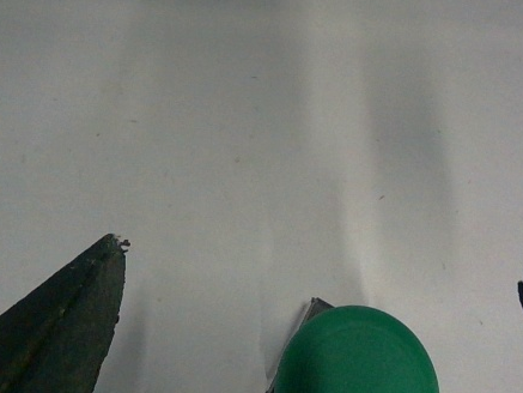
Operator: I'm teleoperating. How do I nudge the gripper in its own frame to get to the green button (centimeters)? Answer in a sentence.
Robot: Along the gripper's own axes, the green button is offset from the fingertips by 0.8 cm to the right, 2.2 cm down and 1.1 cm back.
